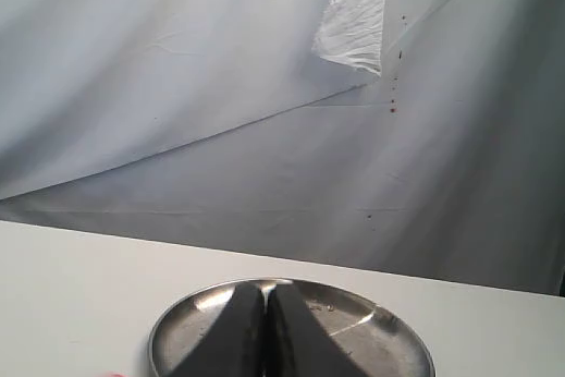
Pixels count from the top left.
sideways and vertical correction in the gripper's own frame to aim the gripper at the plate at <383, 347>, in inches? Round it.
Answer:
You'd move 5 in to the right and 10 in down.
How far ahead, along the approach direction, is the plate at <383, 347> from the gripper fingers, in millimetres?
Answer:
I'd say 346 mm.
